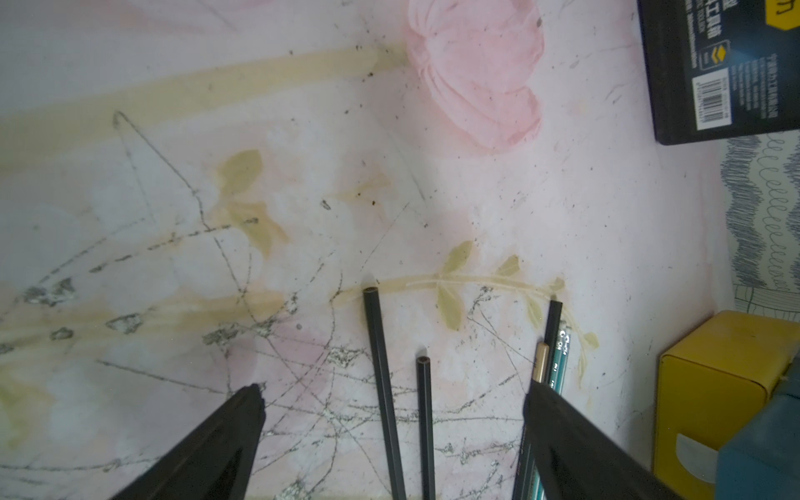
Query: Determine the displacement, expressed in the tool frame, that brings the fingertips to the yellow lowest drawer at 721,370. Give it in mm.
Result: It's 314 millimetres right, 135 millimetres down and 126 millimetres forward.
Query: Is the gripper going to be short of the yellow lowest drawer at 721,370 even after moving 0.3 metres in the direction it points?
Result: no
